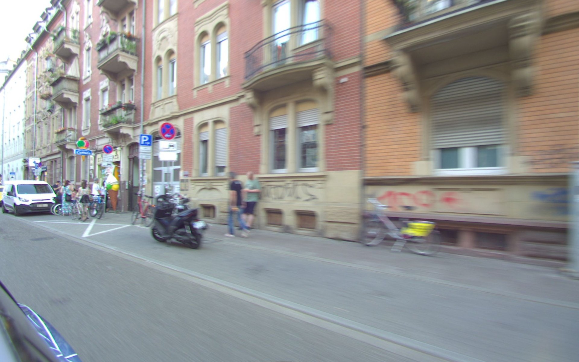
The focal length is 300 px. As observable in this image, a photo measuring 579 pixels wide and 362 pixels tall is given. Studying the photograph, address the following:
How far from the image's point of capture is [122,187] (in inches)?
653

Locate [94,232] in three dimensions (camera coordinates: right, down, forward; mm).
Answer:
(-6064, 1636, 9588)

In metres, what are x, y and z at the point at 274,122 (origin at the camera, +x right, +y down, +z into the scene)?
(-0.33, -1.75, 9.52)

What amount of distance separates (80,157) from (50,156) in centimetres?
734

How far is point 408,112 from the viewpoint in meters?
6.71

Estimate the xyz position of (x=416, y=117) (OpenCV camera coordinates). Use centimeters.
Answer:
(288, -134, 659)

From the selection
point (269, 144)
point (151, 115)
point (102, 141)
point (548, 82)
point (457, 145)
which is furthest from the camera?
point (102, 141)

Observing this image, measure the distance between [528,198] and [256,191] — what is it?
6.57m

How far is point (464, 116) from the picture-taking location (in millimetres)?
6169

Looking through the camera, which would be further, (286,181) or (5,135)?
(5,135)

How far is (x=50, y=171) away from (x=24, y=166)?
10.0m

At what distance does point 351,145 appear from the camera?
758 centimetres

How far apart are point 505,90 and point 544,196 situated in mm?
2045

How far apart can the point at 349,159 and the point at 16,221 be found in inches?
577

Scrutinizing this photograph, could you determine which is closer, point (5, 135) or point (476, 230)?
point (476, 230)

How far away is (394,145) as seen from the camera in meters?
6.89

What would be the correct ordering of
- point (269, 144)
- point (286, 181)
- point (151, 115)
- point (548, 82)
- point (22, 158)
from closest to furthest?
point (548, 82)
point (286, 181)
point (269, 144)
point (151, 115)
point (22, 158)

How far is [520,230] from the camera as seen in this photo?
17.6ft

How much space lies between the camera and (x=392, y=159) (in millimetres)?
6901

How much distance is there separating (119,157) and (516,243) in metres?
17.8

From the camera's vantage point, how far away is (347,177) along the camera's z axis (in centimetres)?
758

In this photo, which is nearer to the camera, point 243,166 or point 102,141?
point 243,166

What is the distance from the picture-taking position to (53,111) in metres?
25.4
